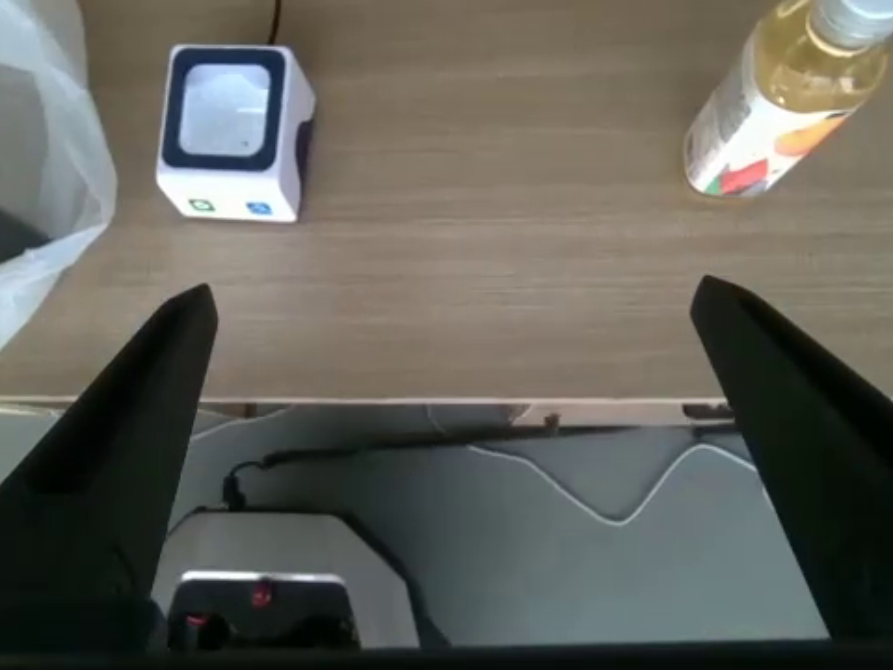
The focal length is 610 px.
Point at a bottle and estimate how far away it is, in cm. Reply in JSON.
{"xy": [808, 73], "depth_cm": 30.7}
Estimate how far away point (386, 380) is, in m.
0.439
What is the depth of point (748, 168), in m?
0.389
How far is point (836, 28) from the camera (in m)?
0.284
